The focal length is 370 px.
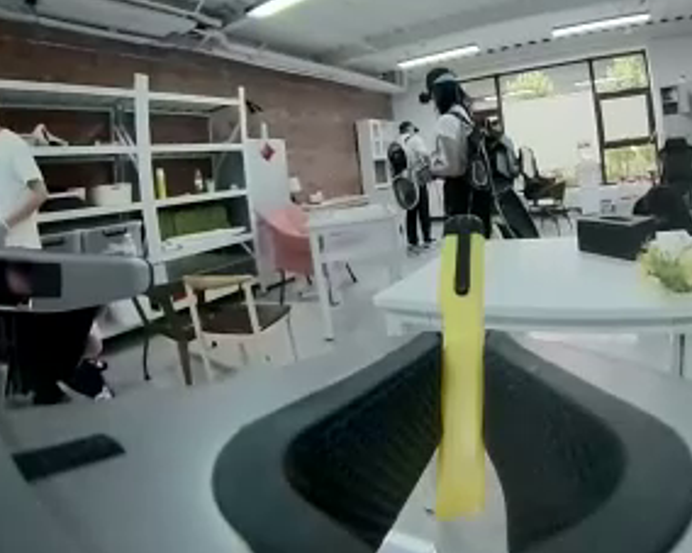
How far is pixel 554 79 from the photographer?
3.722 metres

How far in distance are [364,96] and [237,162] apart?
3.000 m

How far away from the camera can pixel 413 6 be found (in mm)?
3380

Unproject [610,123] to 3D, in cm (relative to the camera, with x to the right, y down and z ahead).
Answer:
(334.7, -184.8, 360.6)

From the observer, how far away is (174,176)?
3689 millimetres

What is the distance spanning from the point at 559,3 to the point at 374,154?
3058mm

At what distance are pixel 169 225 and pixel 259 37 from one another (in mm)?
2672

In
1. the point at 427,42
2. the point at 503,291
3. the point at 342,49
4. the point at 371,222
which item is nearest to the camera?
the point at 503,291

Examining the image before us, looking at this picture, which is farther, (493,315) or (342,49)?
(342,49)

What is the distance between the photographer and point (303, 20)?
12.227 feet

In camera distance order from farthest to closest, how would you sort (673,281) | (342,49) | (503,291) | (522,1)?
(342,49) > (522,1) > (503,291) > (673,281)

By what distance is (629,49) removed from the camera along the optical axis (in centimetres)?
308.6

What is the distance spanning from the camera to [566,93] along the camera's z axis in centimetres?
370.6

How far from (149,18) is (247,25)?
52.41 inches

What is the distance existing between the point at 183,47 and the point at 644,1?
209.99 inches

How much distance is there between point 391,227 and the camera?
242.6 centimetres

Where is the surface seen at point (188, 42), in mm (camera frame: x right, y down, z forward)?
(-1758, -2210, 3339)

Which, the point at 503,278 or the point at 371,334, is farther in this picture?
the point at 371,334

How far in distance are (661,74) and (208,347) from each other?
5.898m

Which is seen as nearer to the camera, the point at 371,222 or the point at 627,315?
the point at 627,315

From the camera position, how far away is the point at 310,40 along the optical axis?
439.4 cm

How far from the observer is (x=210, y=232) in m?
3.676

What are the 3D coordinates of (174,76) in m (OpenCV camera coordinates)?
(-1.942, -1.943, 3.585)
